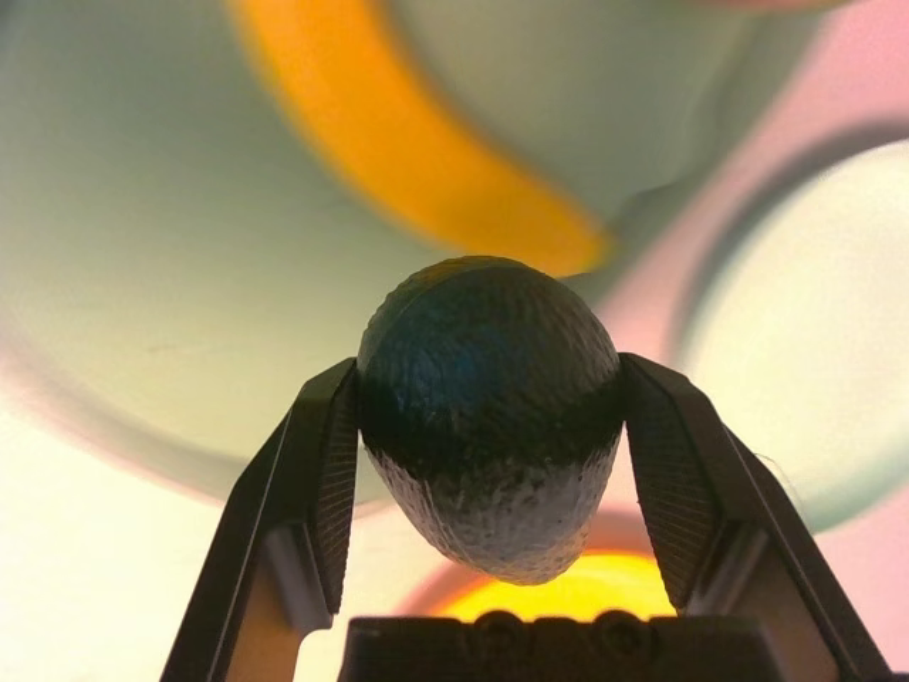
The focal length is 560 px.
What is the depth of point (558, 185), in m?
0.211
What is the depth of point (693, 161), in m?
0.221
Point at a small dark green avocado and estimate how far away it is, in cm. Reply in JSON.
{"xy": [490, 412], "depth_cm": 9.9}
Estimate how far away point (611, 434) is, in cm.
11.1
